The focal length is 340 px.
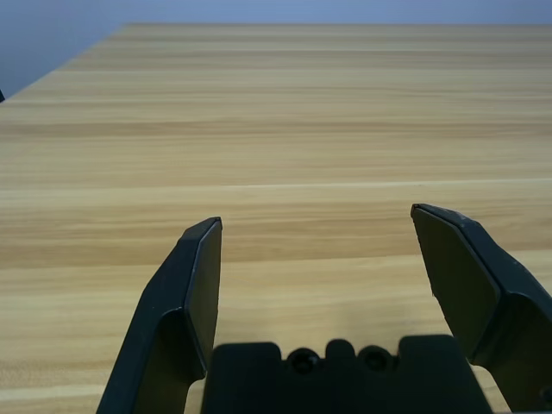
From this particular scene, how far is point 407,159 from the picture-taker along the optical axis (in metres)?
0.33

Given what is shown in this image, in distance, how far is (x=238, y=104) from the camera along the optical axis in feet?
1.31

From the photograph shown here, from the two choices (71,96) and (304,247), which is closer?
(304,247)

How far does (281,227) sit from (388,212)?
9.1 centimetres

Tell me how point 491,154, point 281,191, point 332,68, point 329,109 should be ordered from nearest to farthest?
point 281,191 < point 491,154 < point 329,109 < point 332,68

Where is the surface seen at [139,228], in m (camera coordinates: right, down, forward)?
(-0.101, 0.014, 0.251)

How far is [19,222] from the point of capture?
254mm

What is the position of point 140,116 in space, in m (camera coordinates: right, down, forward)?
(-0.149, -0.102, 0.375)

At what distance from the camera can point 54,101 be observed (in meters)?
0.40

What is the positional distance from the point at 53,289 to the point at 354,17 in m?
0.67

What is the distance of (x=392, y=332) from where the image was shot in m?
0.19

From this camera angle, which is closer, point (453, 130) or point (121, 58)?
point (453, 130)

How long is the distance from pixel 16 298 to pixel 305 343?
0.574 feet

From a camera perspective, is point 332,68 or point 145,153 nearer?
point 145,153

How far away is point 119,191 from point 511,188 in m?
0.34

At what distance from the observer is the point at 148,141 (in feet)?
1.11

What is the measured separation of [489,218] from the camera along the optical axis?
0.908 feet

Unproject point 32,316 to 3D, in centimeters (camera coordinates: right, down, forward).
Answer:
(-14.1, 6.2, 19.6)

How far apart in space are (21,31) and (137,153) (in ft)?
1.74

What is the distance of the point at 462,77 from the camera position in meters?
0.48

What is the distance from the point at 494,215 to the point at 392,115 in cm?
16.9

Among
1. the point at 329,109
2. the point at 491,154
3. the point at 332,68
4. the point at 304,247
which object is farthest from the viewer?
the point at 332,68

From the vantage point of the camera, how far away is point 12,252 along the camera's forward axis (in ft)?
0.76
